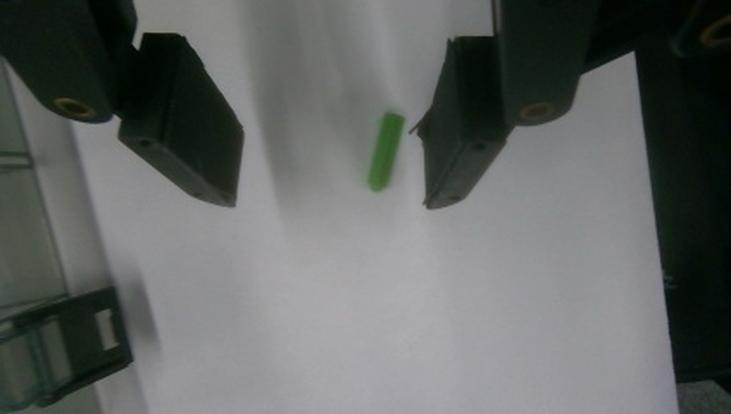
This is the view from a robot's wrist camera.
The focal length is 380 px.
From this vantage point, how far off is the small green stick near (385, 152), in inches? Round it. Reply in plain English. Its depth is about 5 in.
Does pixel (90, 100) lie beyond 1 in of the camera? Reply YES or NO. YES
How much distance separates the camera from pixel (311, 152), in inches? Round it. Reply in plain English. About 5 in.
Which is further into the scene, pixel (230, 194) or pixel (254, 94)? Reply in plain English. Probably pixel (254, 94).
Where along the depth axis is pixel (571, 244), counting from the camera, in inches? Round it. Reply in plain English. Roughly 5 in from the viewpoint.
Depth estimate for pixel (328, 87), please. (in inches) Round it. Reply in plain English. Estimated at 5 in.
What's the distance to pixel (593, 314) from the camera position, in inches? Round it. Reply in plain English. It's about 5 in away.
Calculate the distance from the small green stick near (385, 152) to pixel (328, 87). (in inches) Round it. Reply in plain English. Best guess: 1 in.
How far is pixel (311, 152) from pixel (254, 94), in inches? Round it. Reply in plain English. Close to 1 in.
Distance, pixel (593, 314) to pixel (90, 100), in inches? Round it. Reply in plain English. ~6 in
